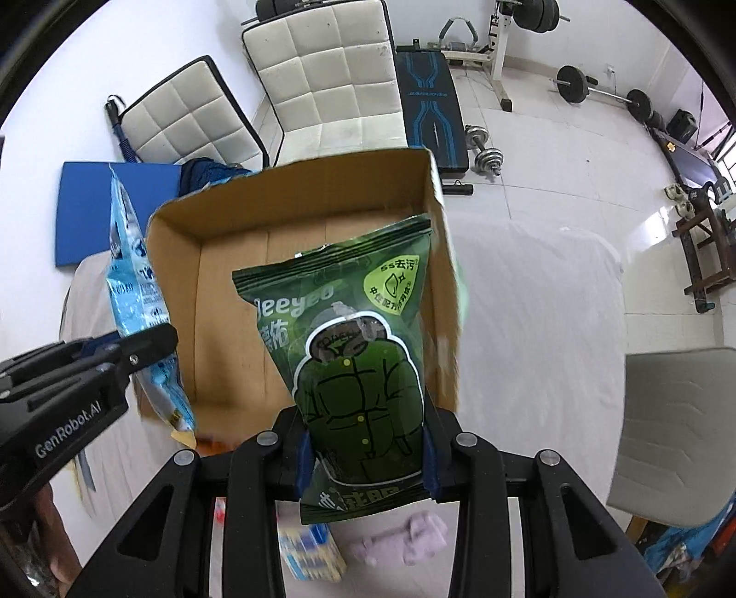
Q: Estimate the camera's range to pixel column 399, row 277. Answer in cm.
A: 8.5
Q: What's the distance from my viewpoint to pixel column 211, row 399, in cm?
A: 32.2
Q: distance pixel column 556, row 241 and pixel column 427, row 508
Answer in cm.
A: 36.1
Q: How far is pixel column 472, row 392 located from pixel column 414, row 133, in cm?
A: 113.8
